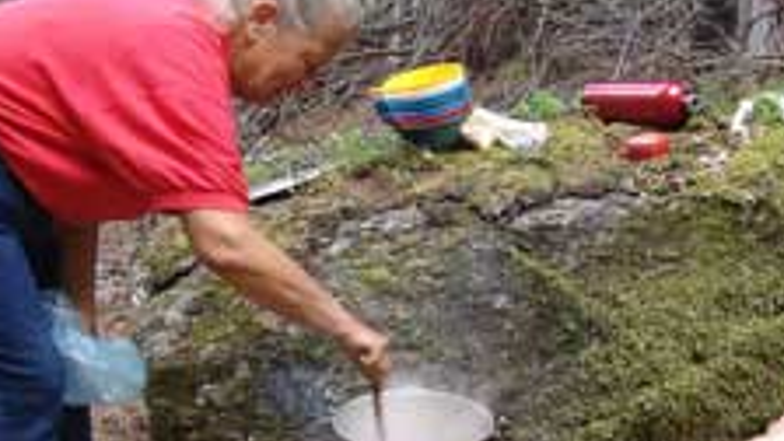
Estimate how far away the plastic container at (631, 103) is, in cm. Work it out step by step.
Opposite edges: (580, 102), (694, 102)
Real size ≈ 31.9 cm
Size in the image = 694 - 580 = 114 px
Focal length ≈ 1380 px
Depth = focal length × real size / size in the image = 1380 × 31.9 / 114 = 386.2 cm
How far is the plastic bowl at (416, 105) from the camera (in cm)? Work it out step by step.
Opposite edges: (373, 105), (473, 105)
Real size ≈ 26.8 cm
Size in the image = 473 - 373 = 100 px
Depth = focal length × real size / size in the image = 1380 × 26.8 / 100 = 369.8 cm
